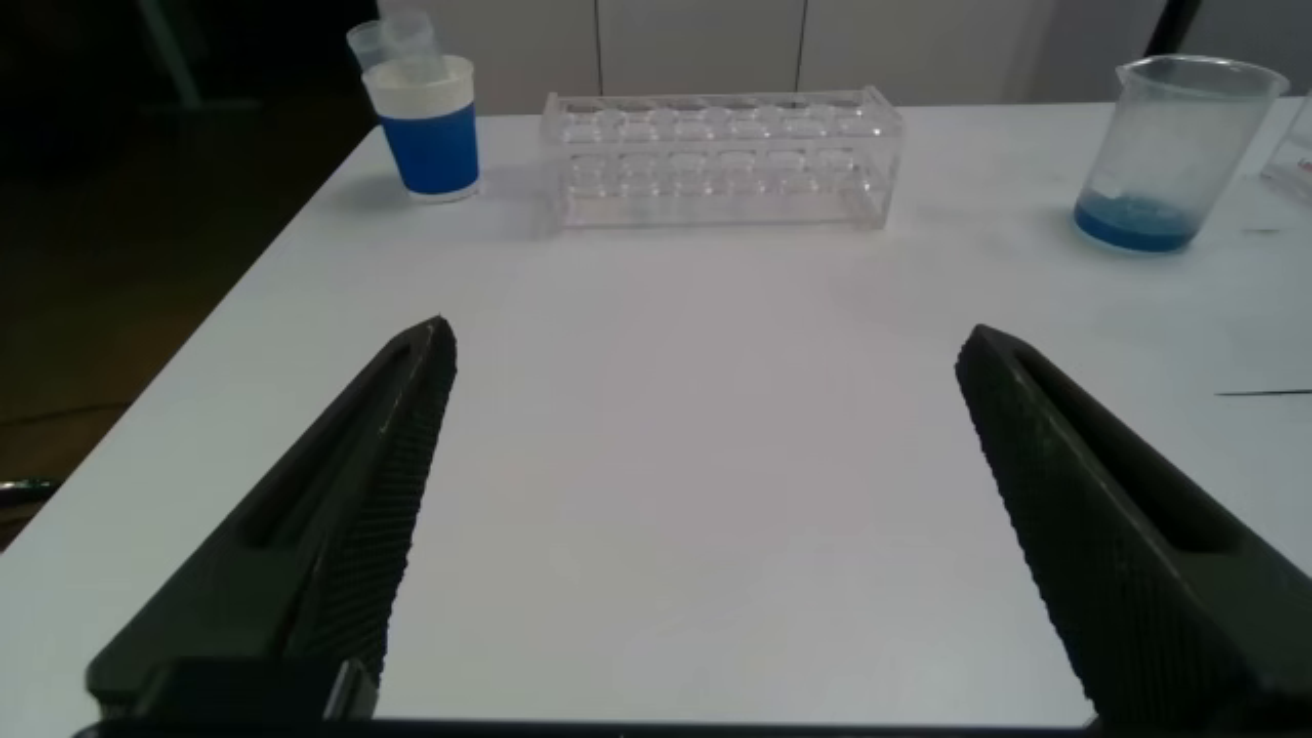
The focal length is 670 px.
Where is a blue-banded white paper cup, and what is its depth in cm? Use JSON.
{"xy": [425, 111], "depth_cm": 45.9}
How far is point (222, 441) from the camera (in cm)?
31.8
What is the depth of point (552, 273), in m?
0.427
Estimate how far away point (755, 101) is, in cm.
47.3
